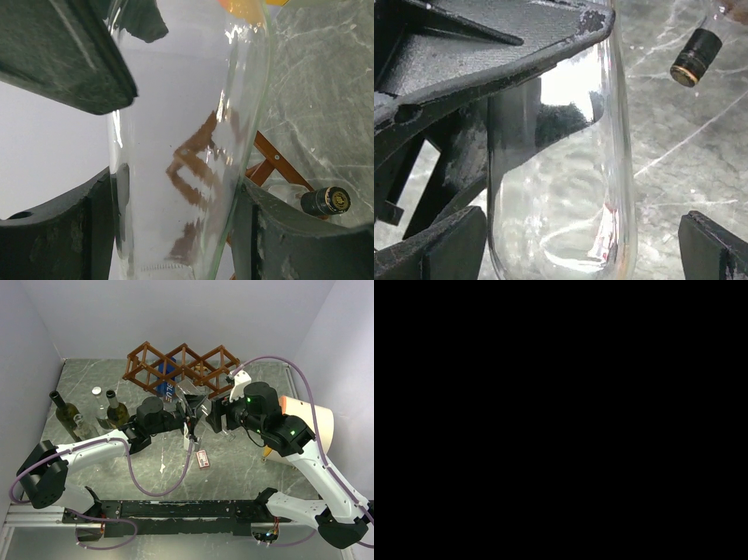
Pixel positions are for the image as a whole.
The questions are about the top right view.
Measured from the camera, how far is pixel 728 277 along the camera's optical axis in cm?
8.6

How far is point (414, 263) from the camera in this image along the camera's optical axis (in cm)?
9.5

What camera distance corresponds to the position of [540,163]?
0.15m

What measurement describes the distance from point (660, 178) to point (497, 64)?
1.052 ft

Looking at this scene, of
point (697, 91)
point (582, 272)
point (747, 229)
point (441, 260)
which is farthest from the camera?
point (697, 91)

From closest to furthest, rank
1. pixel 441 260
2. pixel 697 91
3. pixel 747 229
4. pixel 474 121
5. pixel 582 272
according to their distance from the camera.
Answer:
pixel 441 260 → pixel 582 272 → pixel 474 121 → pixel 747 229 → pixel 697 91

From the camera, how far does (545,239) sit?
149 mm

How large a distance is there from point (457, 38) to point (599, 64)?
0.05 m

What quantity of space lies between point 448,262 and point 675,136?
363 millimetres

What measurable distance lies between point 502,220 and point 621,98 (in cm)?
6.7

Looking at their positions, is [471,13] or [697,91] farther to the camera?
[697,91]

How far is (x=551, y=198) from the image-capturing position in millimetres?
152

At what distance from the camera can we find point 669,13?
1.552 feet

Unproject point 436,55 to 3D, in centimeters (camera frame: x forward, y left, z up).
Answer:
(15.3, 4.4, 3.0)

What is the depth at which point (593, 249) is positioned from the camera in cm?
14.7

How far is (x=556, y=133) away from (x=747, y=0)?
0.28 metres

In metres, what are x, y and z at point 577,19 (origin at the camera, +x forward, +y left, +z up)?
(0.151, -0.006, 0.044)

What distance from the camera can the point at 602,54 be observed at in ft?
0.53

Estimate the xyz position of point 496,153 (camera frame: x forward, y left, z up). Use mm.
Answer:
(165, 25, -6)

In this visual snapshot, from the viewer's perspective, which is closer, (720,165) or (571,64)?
(571,64)

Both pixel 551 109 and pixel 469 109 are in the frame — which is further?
pixel 469 109

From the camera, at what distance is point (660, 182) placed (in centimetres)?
43.1

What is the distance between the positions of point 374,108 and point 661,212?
0.34 m
